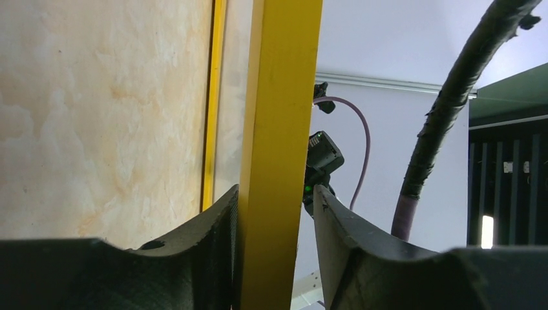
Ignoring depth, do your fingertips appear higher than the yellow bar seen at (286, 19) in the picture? No.
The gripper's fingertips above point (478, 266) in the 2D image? Yes.
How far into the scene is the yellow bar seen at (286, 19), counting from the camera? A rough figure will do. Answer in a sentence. From the viewpoint of this photo, the yellow bar seen at (286, 19) is 8 centimetres away.
